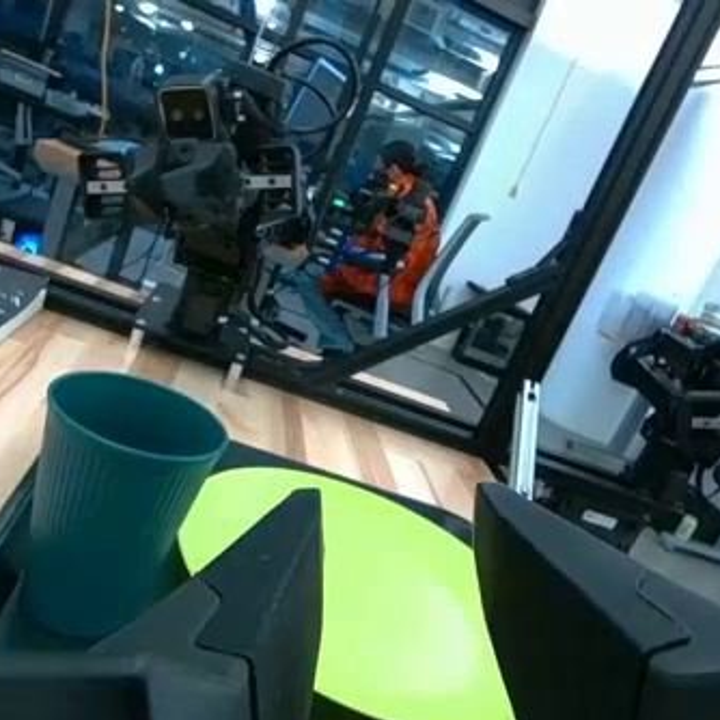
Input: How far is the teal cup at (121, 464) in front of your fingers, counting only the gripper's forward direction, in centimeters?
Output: 15.3 centimeters
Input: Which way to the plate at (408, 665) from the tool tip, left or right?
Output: Right
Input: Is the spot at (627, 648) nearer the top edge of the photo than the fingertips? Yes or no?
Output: No
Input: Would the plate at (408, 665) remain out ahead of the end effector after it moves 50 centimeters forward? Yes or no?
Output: No
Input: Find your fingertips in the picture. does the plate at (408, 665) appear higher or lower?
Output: Lower
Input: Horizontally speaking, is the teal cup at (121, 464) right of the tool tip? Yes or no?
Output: No
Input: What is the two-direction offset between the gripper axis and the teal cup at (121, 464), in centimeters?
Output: Left: 9.4 centimeters, down: 6.5 centimeters
